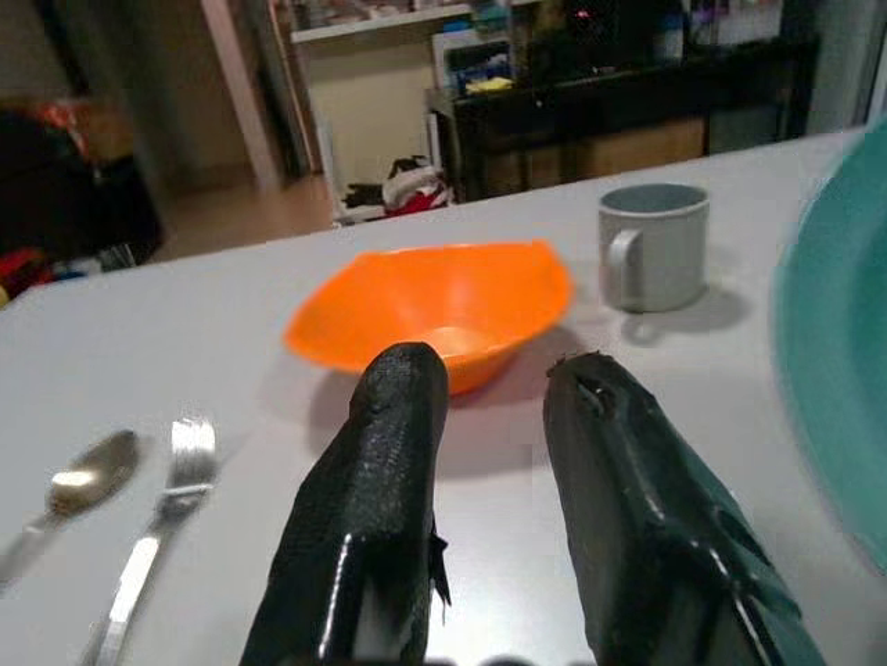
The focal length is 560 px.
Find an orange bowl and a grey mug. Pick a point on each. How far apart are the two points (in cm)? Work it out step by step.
Orange bowl: at (433, 303), depth ≈ 42.1 cm
Grey mug: at (652, 246), depth ≈ 38.1 cm
Difference across the image ≈ 15.5 cm
Depth difference = 42.1 - 38.1 = 4.0 cm
Distance = √(difference across the image² + depth difference²) = √(15.5² + 4.0²) = 16.0 cm
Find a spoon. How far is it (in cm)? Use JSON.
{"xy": [78, 484], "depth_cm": 31.4}
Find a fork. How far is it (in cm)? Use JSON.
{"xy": [162, 516], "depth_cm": 29.5}
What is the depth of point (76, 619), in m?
0.250
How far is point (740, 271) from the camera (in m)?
0.444
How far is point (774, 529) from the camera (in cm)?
22.9
